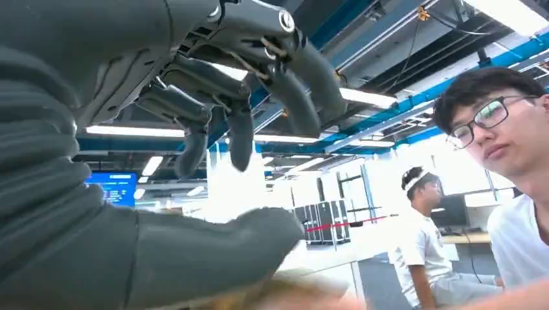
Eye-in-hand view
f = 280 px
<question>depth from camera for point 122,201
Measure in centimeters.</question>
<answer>Around 482.2 centimeters</answer>
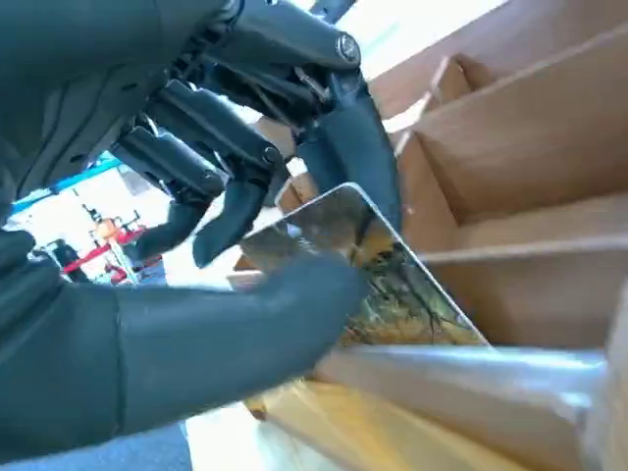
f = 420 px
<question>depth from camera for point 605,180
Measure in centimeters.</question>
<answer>Around 15.8 centimeters</answer>
